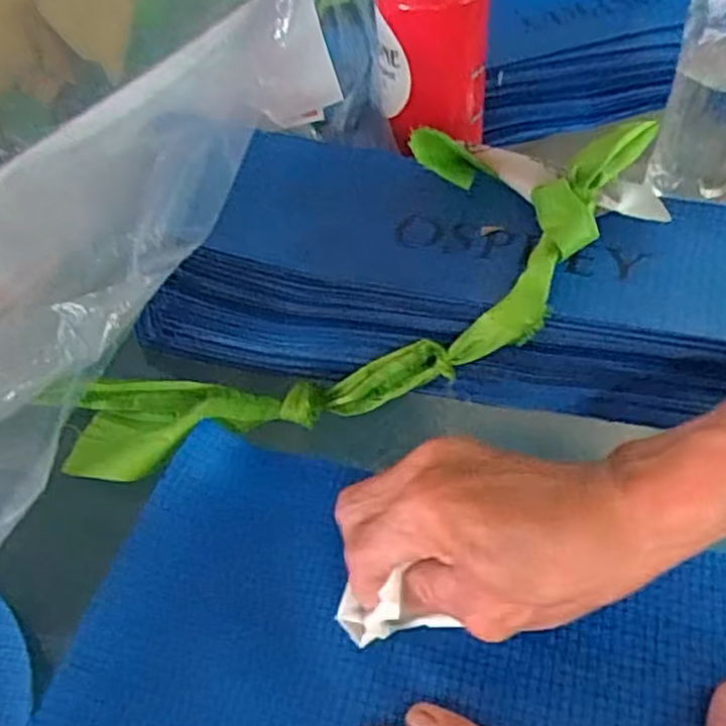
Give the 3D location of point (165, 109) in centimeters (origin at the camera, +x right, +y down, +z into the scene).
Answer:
(-11.1, -14.2, 40.7)

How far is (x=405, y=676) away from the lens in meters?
0.307

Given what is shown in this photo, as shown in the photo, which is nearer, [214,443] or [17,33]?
[214,443]

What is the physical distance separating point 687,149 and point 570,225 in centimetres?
14.3

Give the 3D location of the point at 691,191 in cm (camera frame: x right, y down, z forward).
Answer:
(20.0, -10.5, 44.2)

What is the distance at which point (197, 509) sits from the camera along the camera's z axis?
35.3 cm

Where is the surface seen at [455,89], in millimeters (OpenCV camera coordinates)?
(56, -165, 438)

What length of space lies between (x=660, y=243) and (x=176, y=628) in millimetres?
292

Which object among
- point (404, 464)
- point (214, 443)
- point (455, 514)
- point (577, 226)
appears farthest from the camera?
point (214, 443)

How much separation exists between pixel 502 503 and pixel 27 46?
47.8 centimetres

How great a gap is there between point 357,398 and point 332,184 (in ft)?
0.377

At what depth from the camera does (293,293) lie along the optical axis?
37.8 centimetres

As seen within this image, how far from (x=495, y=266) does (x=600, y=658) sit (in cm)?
18.5

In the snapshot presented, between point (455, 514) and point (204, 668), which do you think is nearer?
point (455, 514)

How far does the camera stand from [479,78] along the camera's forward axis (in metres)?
0.428

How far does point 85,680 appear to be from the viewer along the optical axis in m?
0.308

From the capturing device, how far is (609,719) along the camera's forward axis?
29.1 cm

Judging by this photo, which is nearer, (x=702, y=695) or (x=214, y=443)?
(x=702, y=695)

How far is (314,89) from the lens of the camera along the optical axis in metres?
0.513

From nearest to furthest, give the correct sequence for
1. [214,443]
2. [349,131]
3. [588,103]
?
[214,443] < [349,131] < [588,103]

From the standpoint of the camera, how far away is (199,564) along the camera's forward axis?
1.118 feet

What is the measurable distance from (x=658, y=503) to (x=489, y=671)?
0.110m

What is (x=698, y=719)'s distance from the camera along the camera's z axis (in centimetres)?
28.8
